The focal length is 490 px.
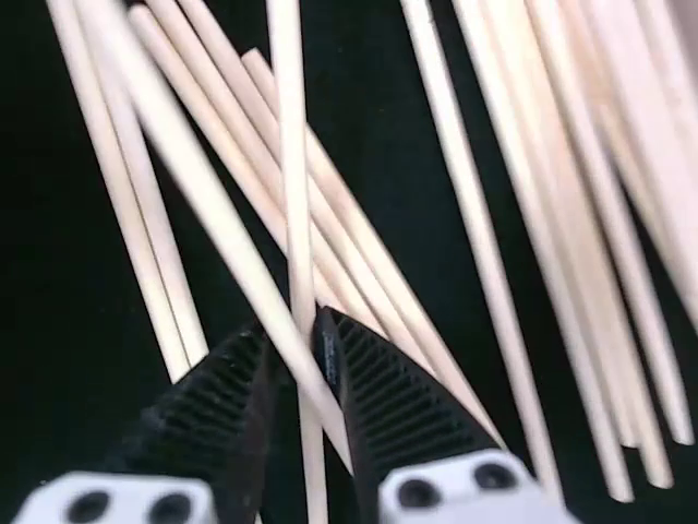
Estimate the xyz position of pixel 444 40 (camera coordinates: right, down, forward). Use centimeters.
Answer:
(2.5, -5.4, 12.4)

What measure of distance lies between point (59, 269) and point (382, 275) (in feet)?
0.278

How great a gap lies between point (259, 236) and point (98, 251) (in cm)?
4.1

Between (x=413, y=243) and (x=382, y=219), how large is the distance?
1.1cm

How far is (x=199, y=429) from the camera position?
0.089 meters

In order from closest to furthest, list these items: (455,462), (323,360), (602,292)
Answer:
1. (455,462)
2. (323,360)
3. (602,292)

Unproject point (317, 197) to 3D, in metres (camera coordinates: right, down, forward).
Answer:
(-0.007, -0.015, 0.130)

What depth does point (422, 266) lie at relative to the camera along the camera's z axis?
139 mm

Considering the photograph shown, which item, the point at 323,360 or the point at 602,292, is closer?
the point at 323,360

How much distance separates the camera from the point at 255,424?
0.098 metres

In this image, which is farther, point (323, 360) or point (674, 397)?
point (674, 397)

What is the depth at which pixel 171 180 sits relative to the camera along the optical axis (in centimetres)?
12.6

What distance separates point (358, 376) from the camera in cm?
10.4

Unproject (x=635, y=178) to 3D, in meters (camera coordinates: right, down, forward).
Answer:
(0.081, -0.021, 0.139)

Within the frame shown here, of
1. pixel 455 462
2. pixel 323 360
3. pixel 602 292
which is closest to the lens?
pixel 455 462

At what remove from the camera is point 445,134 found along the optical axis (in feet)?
0.427

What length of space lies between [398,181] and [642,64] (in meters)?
0.072

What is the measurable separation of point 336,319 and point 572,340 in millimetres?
74

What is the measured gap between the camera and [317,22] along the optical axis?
4.75 inches

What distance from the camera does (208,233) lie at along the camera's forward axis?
12.8cm

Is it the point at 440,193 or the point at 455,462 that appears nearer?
the point at 455,462

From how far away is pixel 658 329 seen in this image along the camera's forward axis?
0.150 meters

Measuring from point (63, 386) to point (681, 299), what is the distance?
0.591ft
